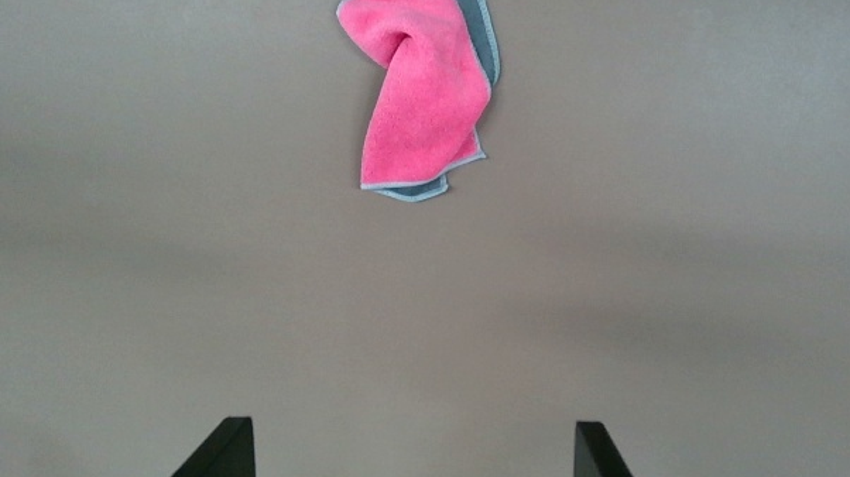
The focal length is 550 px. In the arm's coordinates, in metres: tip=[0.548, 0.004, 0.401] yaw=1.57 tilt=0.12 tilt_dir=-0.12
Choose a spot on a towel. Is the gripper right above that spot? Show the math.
Towel: at (425, 30)
Going straight down, the gripper lands at: (446, 198)
Offset right in the image ≈ -0.016 m
Offset up in the image ≈ 0.158 m
Image right, in the arm's axes = (cos(yaw), sin(yaw)) = (cos(1.57), sin(1.57)) = (0.001, 1.000)
Image up, in the arm's axes = (-sin(yaw), cos(yaw)) = (-1.000, 0.001)
Move = offset right · image right + offset up · image up = -0.016 · (0.001, 1.000) + 0.158 · (-1.000, 0.001) = (-0.158, -0.016) m
New position = tip + move = (0.548, 0.004) + (-0.158, -0.016) = (0.390, -0.012) m
Distance to move = √((-0.158)² + (-0.016)²) = 0.159 m
Lined up (within 0.02 m)? 0.159 ≥ 0.02, so no
